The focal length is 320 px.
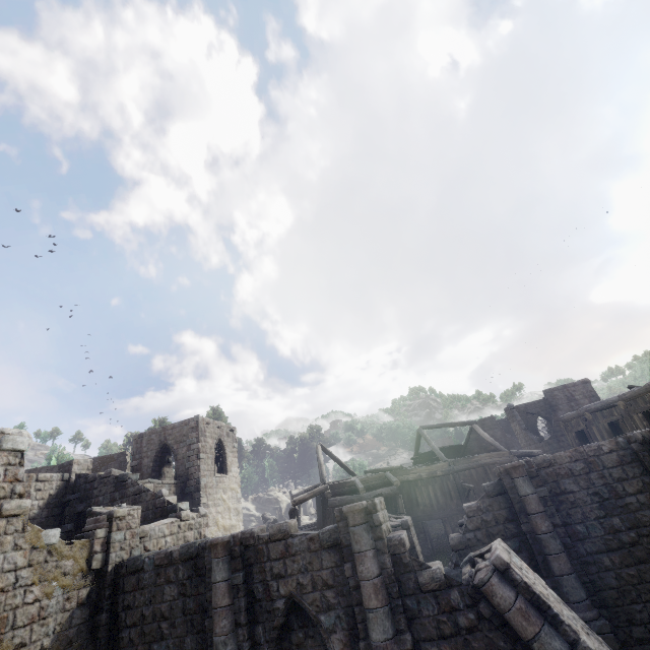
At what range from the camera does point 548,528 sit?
11.6 m

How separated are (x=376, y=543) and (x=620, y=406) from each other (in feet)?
53.0

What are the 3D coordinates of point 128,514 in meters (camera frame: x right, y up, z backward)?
(-7.79, -7.50, -12.88)

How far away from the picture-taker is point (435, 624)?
8.23 metres

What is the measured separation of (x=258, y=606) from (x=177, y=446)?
1825cm

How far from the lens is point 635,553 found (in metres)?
11.0

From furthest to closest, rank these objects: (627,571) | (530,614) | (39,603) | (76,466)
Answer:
(76,466)
(627,571)
(39,603)
(530,614)

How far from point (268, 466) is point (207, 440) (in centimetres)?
5102

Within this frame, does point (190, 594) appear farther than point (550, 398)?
No

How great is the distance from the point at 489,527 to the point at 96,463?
1256 inches

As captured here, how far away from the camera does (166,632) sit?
33.7 feet

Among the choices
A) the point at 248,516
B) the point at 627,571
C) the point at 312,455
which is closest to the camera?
the point at 627,571

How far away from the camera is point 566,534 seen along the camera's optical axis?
1162 cm

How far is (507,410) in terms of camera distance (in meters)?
34.5

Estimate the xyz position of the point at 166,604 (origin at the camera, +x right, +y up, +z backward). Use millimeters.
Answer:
(-5185, -9127, -10602)

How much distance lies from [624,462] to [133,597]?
1807 cm

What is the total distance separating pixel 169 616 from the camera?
1042 centimetres

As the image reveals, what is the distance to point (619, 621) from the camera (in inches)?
415

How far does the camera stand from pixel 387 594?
8578 mm

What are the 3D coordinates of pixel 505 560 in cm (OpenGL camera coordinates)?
(447, -583, -805)

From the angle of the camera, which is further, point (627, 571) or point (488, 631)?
point (627, 571)

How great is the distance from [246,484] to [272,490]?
16.0 meters

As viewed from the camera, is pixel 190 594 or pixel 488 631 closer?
pixel 488 631
